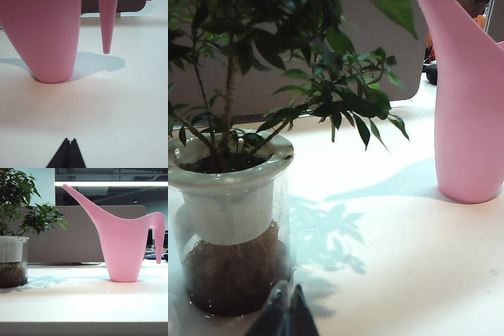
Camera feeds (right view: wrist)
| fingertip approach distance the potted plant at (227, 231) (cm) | 12.8 |
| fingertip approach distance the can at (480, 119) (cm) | 29.2 |
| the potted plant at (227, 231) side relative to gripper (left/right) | left |
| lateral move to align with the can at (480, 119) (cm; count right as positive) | 19.2 |
